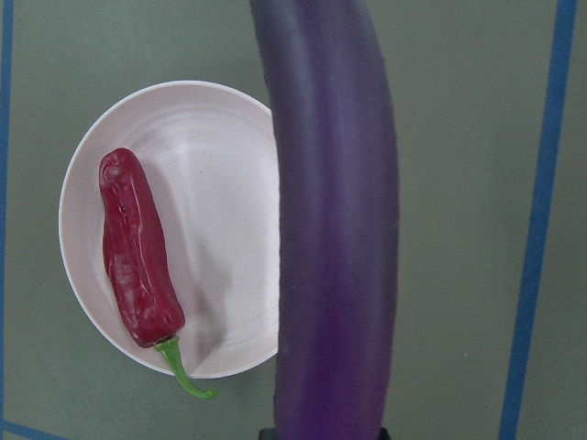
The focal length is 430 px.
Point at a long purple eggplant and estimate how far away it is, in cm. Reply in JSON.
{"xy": [335, 230], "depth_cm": 8.1}
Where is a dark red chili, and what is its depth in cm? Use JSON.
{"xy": [138, 256], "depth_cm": 30.2}
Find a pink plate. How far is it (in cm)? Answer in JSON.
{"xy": [220, 166], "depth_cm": 30.3}
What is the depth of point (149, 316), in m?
0.293
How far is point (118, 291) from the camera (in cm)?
29.9
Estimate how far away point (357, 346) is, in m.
0.085
